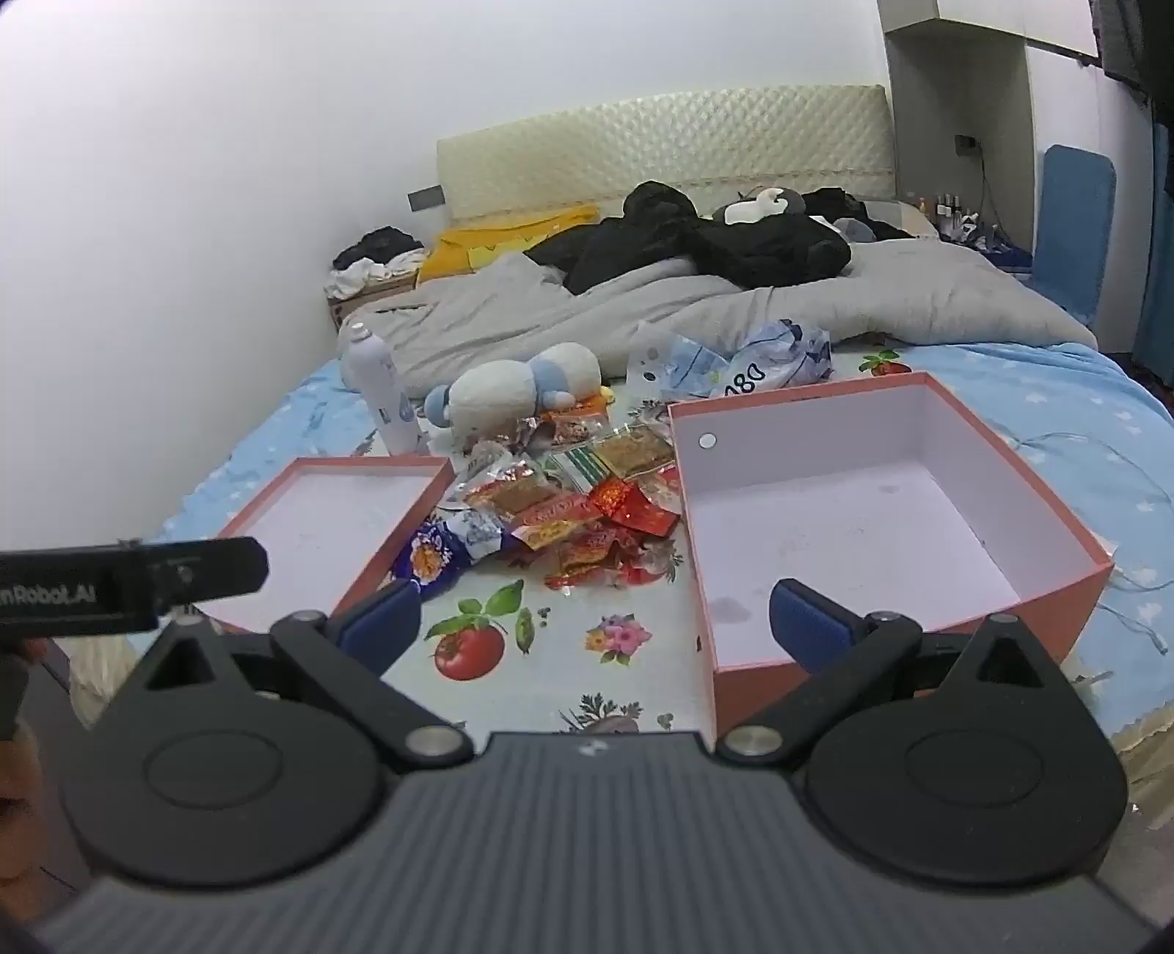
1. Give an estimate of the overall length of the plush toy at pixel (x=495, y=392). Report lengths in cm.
Probably 26.8 centimetres.
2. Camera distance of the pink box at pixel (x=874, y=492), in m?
It's 0.554 metres away.
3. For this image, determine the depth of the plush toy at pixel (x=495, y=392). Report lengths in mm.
The depth is 736 millimetres.
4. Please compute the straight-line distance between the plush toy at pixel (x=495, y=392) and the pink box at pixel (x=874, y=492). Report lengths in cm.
Looks like 50.0 centimetres.
